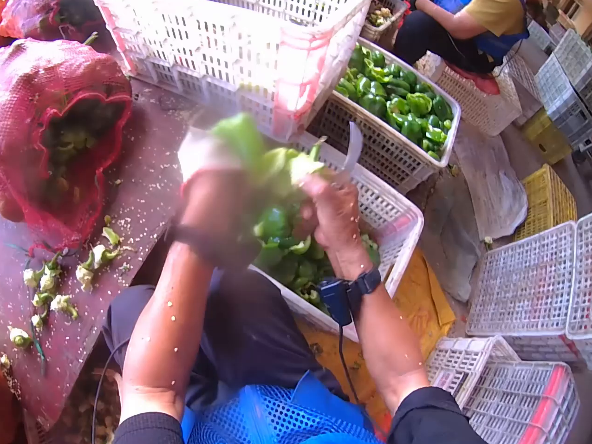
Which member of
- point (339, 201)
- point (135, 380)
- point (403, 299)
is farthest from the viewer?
point (403, 299)

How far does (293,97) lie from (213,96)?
202 mm

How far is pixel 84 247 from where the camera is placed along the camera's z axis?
45.2 centimetres

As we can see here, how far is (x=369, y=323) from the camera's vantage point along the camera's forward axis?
15.09 inches

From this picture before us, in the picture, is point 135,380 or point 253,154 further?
point 253,154

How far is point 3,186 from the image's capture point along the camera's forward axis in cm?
30.0

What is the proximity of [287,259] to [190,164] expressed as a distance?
1.174ft

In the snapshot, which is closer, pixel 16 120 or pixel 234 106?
pixel 16 120

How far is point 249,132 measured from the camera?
0.33 m

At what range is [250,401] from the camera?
1.024 feet

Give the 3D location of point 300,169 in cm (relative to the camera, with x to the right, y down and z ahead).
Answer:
(0.7, -6.6, 35.4)

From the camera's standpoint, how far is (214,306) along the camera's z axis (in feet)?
1.20

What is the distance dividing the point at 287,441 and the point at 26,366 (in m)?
0.58

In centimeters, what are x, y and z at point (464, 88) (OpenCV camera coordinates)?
(80.5, -61.2, 104.5)

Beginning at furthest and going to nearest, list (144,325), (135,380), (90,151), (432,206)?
(432,206), (90,151), (144,325), (135,380)

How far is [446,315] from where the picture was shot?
87.5 centimetres

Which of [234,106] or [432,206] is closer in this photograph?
[234,106]

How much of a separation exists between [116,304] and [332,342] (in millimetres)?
610

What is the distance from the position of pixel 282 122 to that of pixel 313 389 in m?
0.46

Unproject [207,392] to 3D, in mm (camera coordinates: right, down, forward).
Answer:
(-139, 290, 404)

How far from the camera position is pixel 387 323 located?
0.38 meters

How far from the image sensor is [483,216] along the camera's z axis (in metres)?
1.04

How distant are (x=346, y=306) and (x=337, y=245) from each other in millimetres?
84
